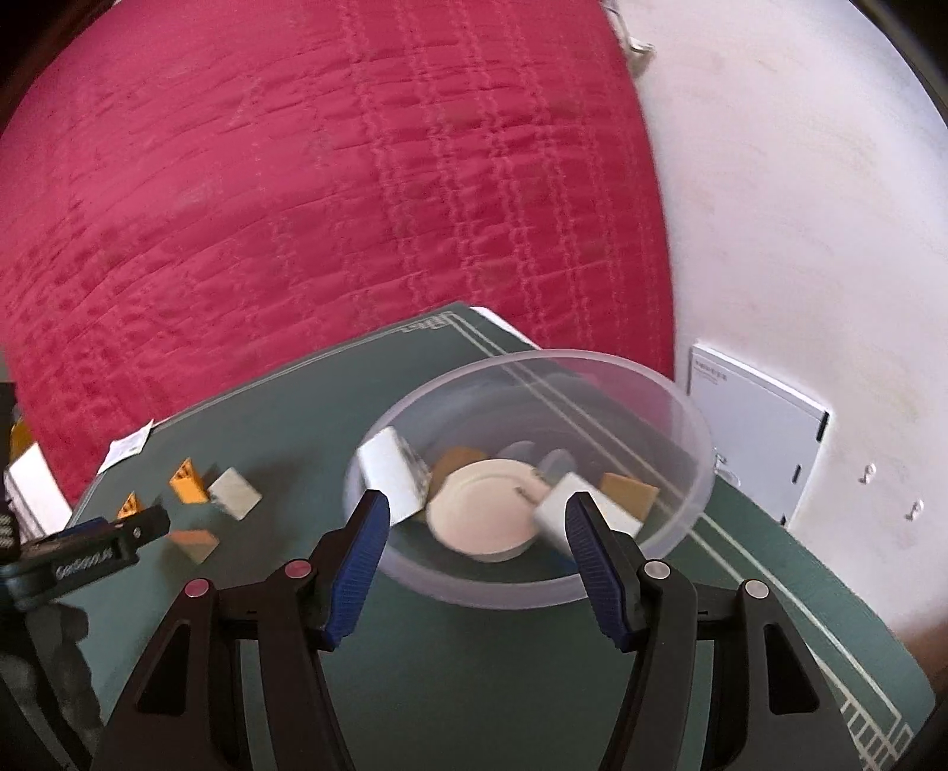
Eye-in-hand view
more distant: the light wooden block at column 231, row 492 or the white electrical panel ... The white electrical panel.
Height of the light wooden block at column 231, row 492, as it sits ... 2.7 centimeters.
